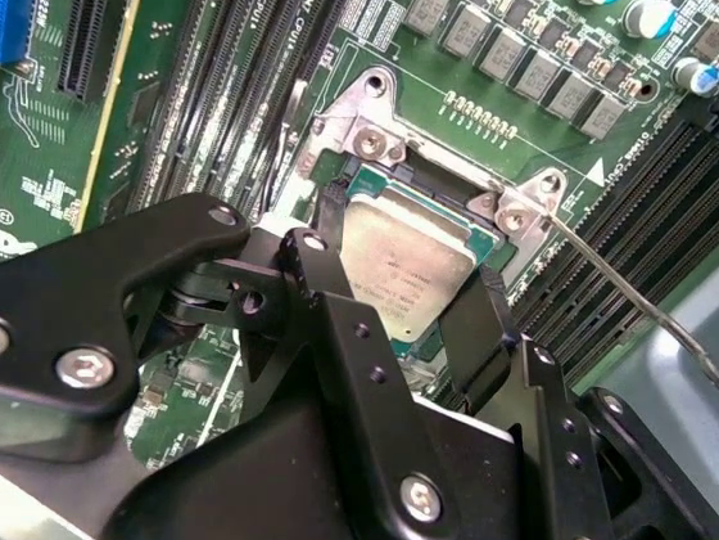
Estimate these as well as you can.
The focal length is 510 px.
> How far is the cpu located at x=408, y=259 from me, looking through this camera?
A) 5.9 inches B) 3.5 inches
A
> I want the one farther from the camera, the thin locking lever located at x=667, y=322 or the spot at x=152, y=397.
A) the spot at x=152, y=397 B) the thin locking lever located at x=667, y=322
A
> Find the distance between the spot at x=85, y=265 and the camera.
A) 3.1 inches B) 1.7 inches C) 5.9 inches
A
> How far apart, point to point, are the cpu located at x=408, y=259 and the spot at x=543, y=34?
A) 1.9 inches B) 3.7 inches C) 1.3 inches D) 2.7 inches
D
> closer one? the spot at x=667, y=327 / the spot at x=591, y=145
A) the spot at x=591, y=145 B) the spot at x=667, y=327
B
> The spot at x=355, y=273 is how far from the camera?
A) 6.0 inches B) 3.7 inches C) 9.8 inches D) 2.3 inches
A
